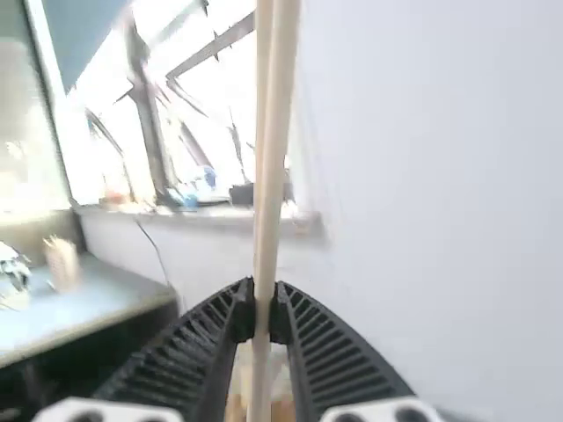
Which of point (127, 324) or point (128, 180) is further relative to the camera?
point (128, 180)

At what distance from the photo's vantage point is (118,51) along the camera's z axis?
4.905ft

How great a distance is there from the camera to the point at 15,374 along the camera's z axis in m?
1.37

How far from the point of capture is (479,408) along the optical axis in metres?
0.55

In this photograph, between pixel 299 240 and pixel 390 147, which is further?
pixel 299 240

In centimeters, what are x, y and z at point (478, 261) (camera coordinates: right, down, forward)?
(24.2, 6.4, 51.0)

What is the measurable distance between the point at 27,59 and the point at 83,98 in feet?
1.68

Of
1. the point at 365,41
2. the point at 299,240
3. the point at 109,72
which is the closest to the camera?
the point at 365,41

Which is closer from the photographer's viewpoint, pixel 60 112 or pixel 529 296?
pixel 529 296

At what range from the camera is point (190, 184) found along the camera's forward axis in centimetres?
130.3

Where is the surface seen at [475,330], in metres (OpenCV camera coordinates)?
(0.248, 0.158, 0.532)

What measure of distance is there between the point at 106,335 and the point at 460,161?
1393mm

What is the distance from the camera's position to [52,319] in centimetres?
126.7

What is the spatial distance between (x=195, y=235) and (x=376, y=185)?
63.0 cm

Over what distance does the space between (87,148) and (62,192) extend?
15.49 inches

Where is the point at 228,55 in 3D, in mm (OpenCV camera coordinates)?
(-160, -406, 1035)

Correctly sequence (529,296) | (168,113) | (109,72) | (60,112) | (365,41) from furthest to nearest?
(60,112)
(109,72)
(168,113)
(365,41)
(529,296)

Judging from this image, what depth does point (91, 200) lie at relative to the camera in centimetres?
214.0

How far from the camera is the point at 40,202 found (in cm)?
217.7

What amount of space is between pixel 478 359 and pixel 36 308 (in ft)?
4.71

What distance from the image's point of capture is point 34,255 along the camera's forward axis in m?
2.14

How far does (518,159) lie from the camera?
0.45m

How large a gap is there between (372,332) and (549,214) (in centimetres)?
33.5
